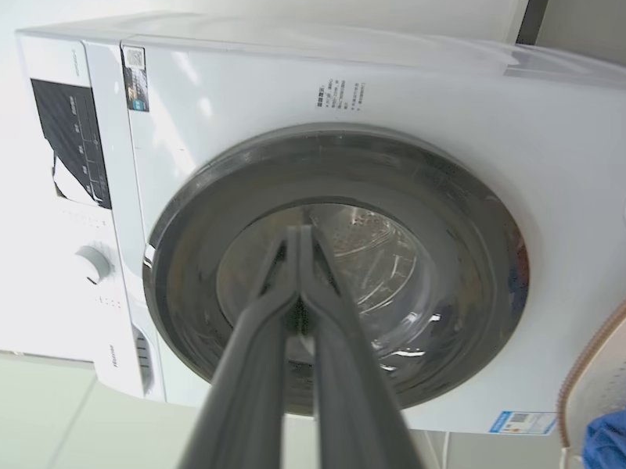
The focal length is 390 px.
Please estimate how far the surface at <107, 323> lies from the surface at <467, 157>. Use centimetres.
55.9 cm.
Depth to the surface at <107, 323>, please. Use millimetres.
587 mm.
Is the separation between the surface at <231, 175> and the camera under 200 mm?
Nope.
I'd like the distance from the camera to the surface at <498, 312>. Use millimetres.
506 mm.
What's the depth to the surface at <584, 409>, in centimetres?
53.8 cm.
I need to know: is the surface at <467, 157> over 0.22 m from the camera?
Yep.
